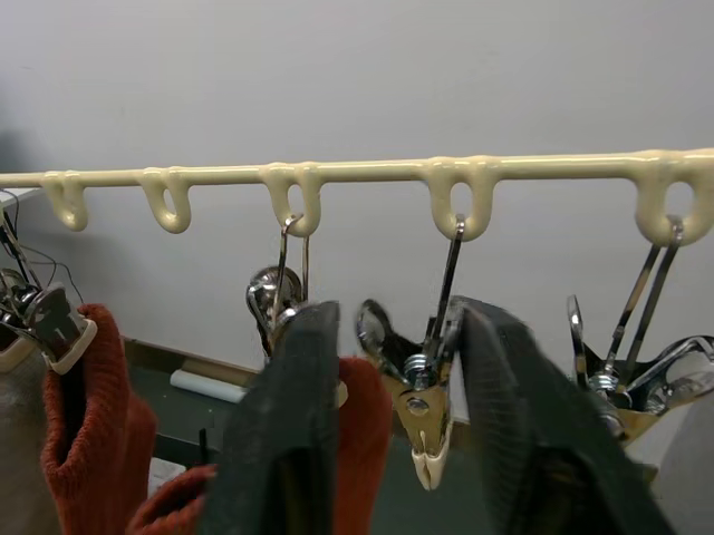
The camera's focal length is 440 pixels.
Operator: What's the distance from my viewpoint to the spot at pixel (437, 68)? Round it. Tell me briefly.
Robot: The camera is 28 inches from the spot at pixel (437, 68).
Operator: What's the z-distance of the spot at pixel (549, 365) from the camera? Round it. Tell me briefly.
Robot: 3 inches.
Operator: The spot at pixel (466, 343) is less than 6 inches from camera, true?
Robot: yes
